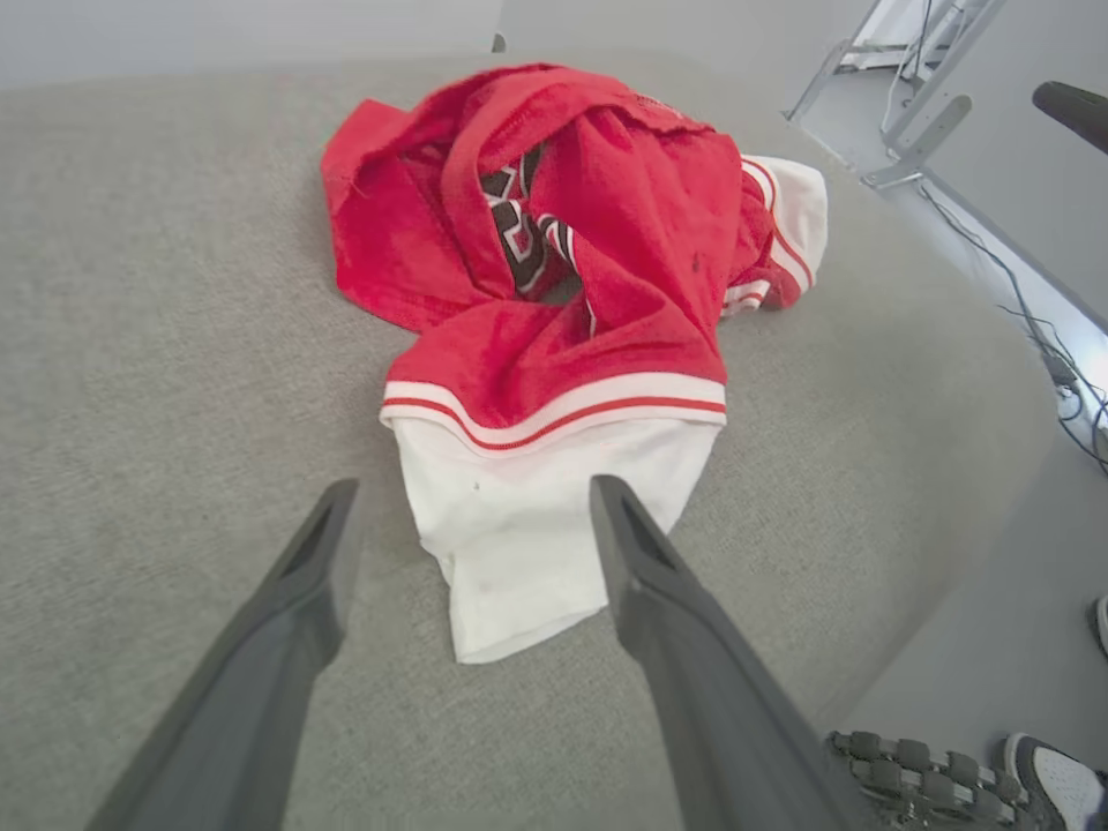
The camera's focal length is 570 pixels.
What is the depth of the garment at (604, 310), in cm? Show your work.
Real size ≈ 20.1 cm
Opposite edges: (527, 66), (672, 524)
Apparent size = sqrt((672 - 527)^2 + (524 - 66)^2) = 480 px
Depth = focal length * real size / apparent size = 570 * 20.1 / 480 = 23.9 cm
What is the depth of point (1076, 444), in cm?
97.8
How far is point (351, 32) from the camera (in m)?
0.576
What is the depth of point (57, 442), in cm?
19.2
